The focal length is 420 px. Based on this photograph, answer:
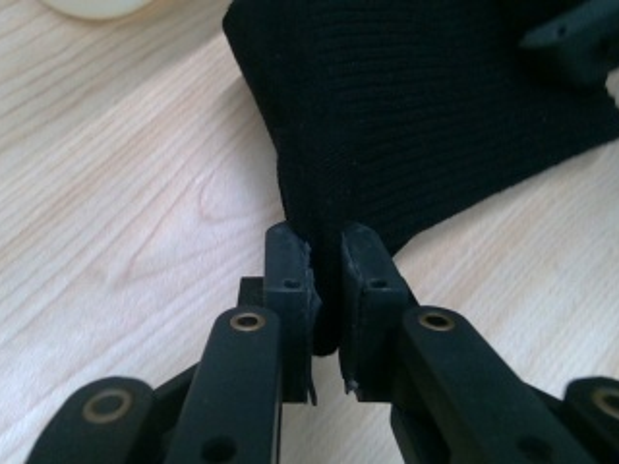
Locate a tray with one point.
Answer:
[97, 10]

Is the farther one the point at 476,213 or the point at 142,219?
the point at 476,213

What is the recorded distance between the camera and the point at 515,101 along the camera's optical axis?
0.144 meters

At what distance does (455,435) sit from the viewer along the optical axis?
0.054 m

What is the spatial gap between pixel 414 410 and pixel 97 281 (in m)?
0.092

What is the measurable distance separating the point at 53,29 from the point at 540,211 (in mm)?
180

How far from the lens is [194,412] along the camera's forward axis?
2.04 inches

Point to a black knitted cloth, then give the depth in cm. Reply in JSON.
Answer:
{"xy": [414, 116], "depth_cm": 12.2}

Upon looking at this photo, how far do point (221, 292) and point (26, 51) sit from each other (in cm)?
10.5

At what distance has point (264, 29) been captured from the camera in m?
0.107

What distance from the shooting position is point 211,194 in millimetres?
131

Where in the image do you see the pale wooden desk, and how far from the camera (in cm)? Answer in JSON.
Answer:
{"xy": [60, 221], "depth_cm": 11.9}

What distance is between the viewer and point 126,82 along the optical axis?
0.136 m

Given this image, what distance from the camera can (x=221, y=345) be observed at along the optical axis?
2.50 inches

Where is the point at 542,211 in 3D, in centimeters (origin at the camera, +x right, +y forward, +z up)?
(8.0, 15.2, 0.7)

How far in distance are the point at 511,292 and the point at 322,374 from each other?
0.068 metres

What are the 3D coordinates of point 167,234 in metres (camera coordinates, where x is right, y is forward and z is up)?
(-0.043, 0.124, -0.001)

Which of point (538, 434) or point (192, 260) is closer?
point (538, 434)

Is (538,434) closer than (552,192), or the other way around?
(538,434)

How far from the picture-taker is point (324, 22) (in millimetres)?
112
